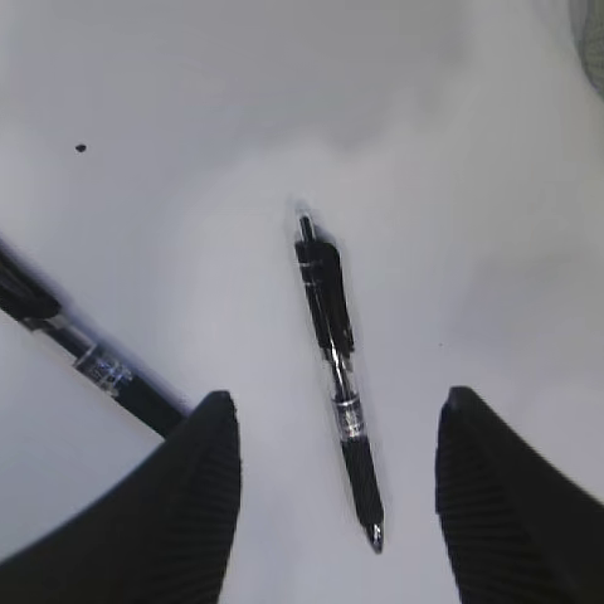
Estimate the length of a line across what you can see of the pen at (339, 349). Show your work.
Actual size ≈ 14.2 cm
Endpoints: (308, 216), (383, 538)
Apparent size = √((383 − 308)² + (538 − 216)²) = 331 px
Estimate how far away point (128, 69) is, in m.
0.216
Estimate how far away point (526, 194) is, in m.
0.256
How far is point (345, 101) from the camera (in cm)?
23.4
